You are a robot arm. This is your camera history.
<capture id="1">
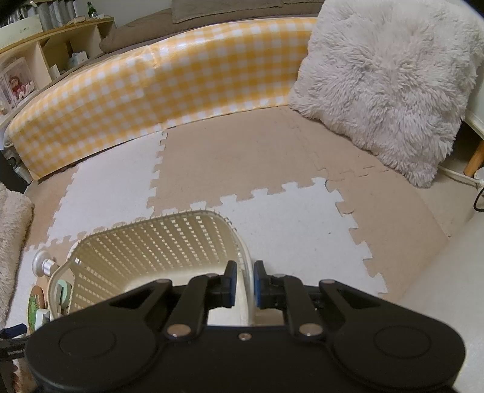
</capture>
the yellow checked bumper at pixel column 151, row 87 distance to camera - 42.1 centimeters
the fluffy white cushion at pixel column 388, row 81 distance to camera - 25.8 centimeters
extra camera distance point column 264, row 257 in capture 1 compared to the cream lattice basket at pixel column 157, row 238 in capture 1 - 6.1 centimeters
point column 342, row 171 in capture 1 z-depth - 34.8 centimeters
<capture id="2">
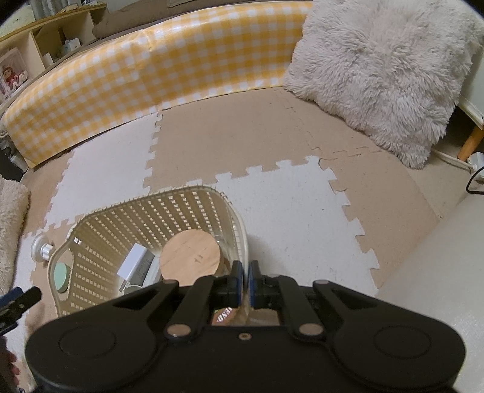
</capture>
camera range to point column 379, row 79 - 26.7 centimeters
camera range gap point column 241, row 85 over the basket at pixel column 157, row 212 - 27.5 centimeters
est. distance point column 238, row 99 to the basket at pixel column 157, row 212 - 37.8 centimeters
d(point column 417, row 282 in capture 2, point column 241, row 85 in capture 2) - 54.2 centimeters
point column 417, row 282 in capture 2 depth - 15.0 centimeters
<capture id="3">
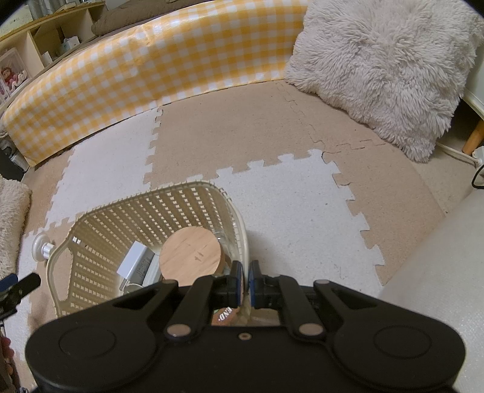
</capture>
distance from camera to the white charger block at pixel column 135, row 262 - 23.1 centimeters
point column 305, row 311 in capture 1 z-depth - 6.4 centimeters
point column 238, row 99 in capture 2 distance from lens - 48.9 centimeters
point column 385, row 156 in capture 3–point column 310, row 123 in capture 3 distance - 14.8 centimeters
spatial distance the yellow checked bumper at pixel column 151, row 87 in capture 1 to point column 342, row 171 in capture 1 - 43.4 centimeters
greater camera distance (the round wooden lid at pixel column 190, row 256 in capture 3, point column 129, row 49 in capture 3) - point column 129, row 49 in capture 3
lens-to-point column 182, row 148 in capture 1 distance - 45.4 centimeters
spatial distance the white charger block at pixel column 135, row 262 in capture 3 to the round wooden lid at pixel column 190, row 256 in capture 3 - 7.4 centimeters
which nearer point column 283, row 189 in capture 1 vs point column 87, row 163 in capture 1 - point column 283, row 189 in capture 1
